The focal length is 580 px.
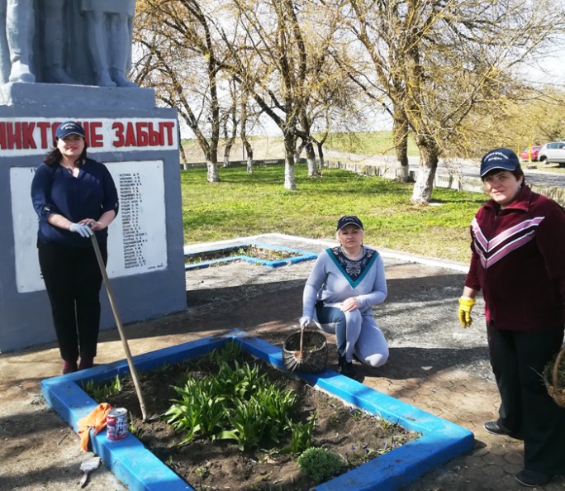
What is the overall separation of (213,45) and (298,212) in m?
8.23

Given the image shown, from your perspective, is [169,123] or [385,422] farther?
[169,123]

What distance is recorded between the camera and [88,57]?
5.58 metres

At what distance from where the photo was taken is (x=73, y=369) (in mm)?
4230

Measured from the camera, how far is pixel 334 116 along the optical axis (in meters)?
20.0

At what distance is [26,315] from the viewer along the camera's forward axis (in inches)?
192

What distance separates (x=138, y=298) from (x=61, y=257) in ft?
5.59

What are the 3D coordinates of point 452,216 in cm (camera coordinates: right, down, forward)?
(386, -67, 1309)

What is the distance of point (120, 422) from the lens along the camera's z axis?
3105mm

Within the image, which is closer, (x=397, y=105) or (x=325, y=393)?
(x=325, y=393)

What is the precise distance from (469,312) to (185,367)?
2.08 meters

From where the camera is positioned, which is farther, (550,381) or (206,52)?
(206,52)

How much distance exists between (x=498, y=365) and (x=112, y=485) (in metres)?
2.10

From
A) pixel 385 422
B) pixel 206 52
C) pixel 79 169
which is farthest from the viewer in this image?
pixel 206 52

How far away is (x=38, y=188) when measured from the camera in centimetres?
387

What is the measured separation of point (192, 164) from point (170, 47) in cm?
1909

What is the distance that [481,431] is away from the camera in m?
3.37

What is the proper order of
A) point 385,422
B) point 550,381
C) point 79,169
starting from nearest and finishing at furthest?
1. point 550,381
2. point 385,422
3. point 79,169

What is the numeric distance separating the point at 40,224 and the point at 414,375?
2872mm

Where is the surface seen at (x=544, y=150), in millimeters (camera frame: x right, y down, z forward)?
(16543, -6018, 36344)

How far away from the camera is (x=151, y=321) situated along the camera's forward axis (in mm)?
5652

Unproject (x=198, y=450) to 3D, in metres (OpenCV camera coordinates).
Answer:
(-0.46, 1.12, 3.15)

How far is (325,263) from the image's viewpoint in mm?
4180
